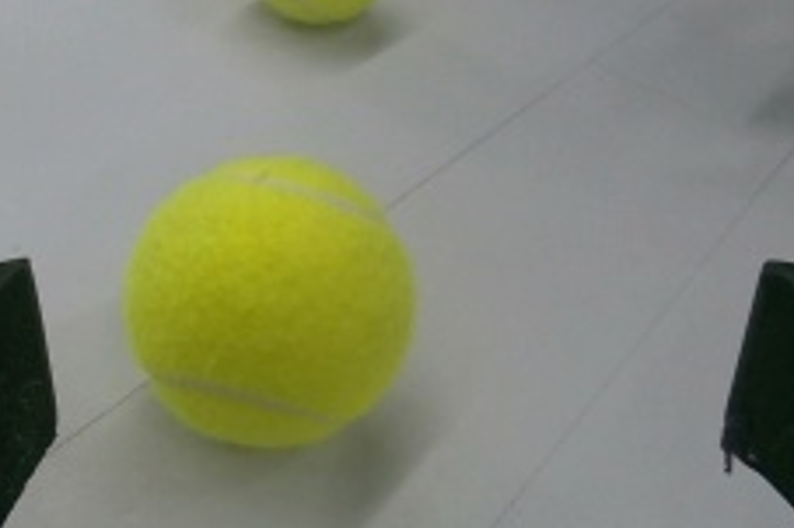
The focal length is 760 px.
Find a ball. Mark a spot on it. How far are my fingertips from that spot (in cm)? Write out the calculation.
Where the fingertips would meet: at (375, 326), depth ~ 10.8 cm
Ball: at (271, 302), depth ~ 14.7 cm
Forward = object depth - fingertip depth = 14.7 - 10.8 = 3.9 cm
Right of the fingertips ~ -1.8 cm
Down from the fingertips ~ -0.6 cm
Distance = sqrt(forward**2 + right**2 + down**2) = sqrt(3.9**2 + (-1.8)**2 + (-0.6)**2) = 4.3 cm
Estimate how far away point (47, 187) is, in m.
0.248
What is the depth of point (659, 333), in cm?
22.9
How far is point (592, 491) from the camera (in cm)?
19.0
